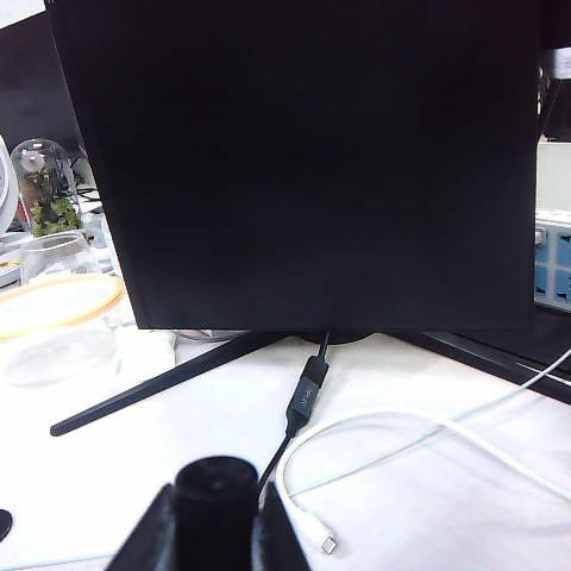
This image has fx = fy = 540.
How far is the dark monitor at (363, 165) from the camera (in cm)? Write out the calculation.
Actual span: about 35.0 cm
Endpoints: (93, 165), (534, 165)
Span in the image = 534 - 93 = 441 px
Distance from the camera = focal length * actual span / span in the image = 540 * 35.0 / 441 = 42.9 cm
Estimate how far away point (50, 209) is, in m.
1.023
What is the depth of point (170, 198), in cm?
46.6
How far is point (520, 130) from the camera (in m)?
0.365
